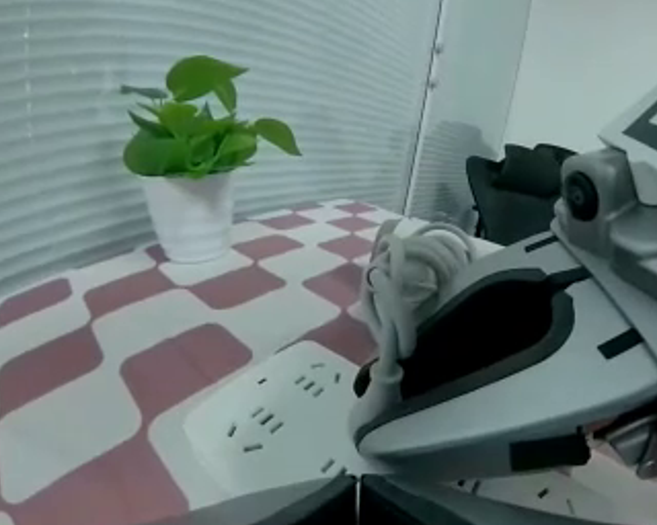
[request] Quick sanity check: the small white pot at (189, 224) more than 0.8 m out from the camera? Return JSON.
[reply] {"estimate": false}
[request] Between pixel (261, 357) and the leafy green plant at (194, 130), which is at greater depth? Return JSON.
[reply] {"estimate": "leafy green plant at (194, 130)"}
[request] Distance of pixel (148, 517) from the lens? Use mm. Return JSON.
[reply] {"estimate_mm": 98}
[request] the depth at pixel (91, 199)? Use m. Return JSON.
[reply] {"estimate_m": 0.374}
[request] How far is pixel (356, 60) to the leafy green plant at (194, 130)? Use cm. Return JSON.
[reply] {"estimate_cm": 49.2}
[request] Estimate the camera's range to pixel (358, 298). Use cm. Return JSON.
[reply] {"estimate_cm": 29.2}
